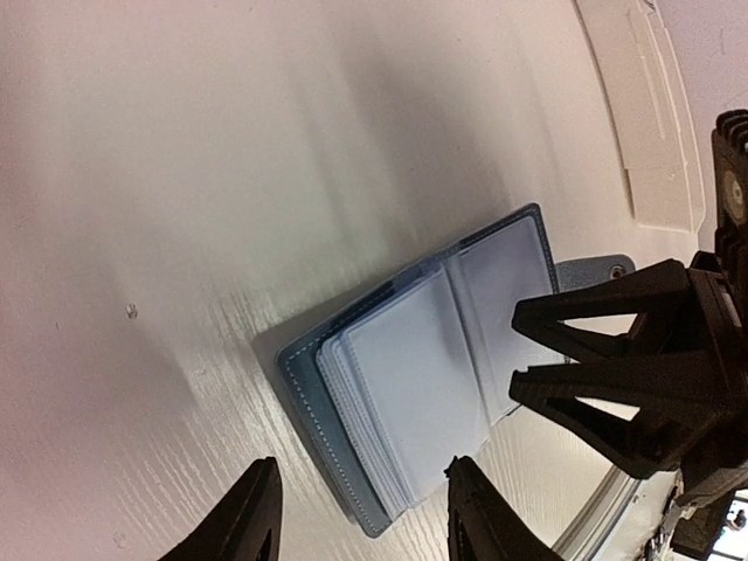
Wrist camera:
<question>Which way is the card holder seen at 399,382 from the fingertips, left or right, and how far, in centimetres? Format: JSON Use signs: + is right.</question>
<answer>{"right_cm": 1.4}</answer>
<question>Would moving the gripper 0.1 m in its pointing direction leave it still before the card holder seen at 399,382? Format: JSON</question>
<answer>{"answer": false}</answer>
